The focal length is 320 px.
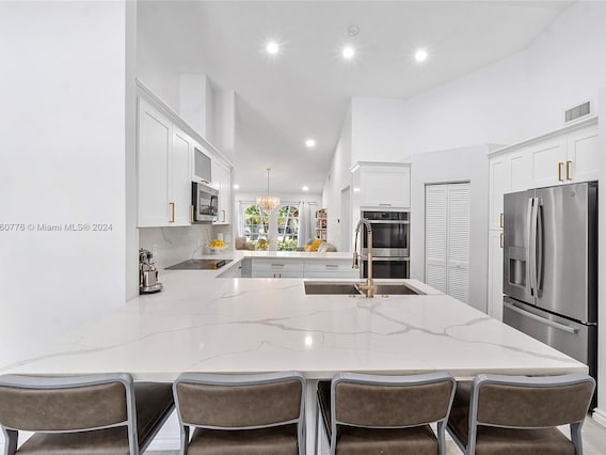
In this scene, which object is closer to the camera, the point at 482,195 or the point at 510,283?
the point at 510,283

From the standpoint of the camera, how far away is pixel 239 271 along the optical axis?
406 centimetres

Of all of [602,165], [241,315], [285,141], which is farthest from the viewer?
[285,141]

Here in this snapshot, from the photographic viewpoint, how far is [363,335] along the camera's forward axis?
131 centimetres

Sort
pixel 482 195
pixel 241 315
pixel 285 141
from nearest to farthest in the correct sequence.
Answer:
pixel 241 315 → pixel 482 195 → pixel 285 141

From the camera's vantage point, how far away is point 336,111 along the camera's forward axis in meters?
5.63

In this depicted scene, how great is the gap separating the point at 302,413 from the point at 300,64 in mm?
4226

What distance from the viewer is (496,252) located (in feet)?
11.3

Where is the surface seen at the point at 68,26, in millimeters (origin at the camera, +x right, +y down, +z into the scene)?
(-1262, -1087, 1799)

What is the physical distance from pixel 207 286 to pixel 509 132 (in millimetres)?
3852

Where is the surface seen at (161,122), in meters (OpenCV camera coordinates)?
(-1.00, -0.75, 2.34)

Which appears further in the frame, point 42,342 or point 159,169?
point 159,169

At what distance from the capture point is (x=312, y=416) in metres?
1.50

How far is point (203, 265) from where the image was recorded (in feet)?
11.4

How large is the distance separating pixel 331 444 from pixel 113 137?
181 centimetres

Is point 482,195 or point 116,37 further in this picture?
point 482,195

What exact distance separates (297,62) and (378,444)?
14.0 feet

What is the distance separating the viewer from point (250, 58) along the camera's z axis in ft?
13.7

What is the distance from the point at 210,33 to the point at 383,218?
3060 mm

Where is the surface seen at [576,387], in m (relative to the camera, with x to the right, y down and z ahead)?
(0.82, 0.48, 0.92)

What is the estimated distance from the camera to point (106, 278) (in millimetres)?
1828

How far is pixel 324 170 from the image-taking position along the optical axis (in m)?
9.74

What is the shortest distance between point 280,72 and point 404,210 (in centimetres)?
258
